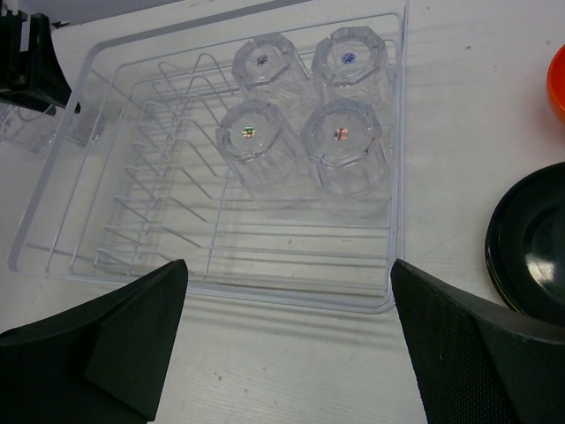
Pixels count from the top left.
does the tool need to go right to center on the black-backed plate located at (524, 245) Yep
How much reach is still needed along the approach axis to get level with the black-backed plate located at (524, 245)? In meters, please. 0.082 m more.
